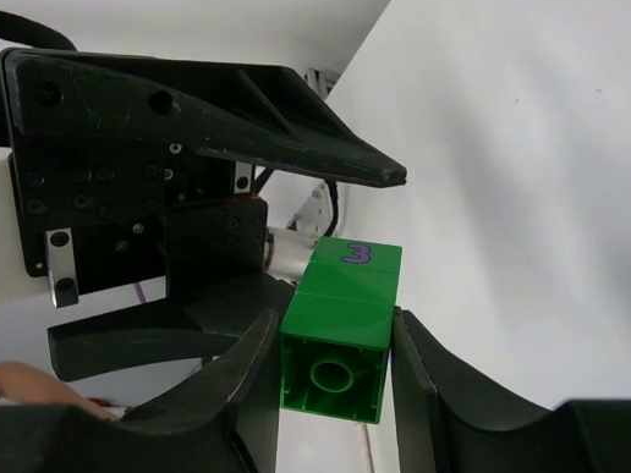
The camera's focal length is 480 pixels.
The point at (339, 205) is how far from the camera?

I'd estimate 641 mm.

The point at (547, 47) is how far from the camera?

I'd estimate 374 mm.

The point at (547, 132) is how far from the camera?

I'd estimate 360 mm.

